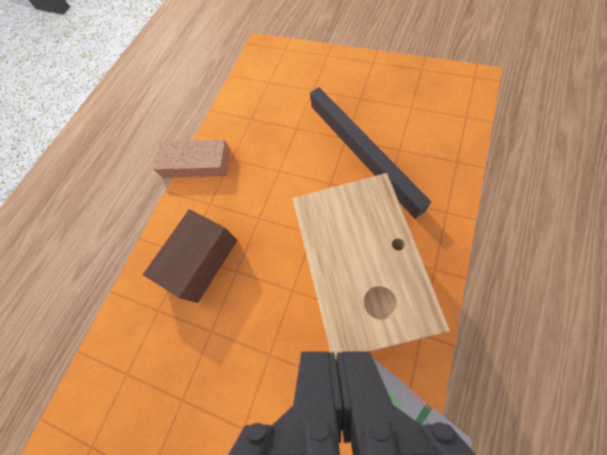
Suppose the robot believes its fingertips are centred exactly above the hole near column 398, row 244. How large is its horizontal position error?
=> 3 in.
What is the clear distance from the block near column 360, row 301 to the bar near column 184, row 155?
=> 4 in.
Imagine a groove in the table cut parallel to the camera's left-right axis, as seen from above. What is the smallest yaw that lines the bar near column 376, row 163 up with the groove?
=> 56°.
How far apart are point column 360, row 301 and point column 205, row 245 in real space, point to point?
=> 5 in.
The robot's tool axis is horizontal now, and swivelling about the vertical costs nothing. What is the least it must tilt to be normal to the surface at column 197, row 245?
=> 90°.
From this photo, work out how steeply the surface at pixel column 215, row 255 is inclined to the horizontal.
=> 90°.
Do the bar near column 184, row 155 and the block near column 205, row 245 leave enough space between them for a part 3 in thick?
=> No.
